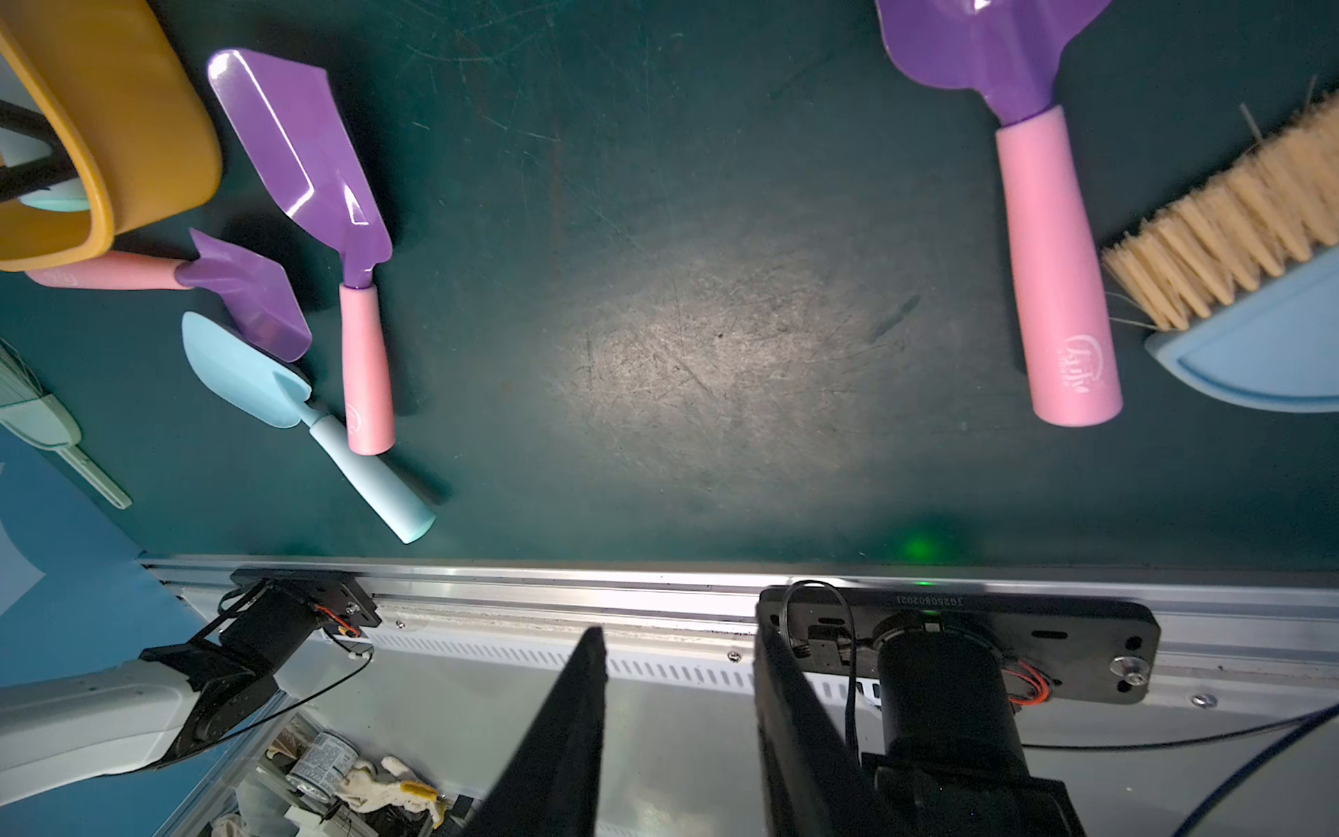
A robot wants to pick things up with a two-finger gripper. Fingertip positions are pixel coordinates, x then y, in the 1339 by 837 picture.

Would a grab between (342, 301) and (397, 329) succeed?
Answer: Yes

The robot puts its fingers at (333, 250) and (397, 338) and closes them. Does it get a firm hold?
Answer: No

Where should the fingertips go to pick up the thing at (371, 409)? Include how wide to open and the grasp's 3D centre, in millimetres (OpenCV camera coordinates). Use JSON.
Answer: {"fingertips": [[328, 289], [405, 303]], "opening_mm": 53, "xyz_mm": [-173, -53, 268]}

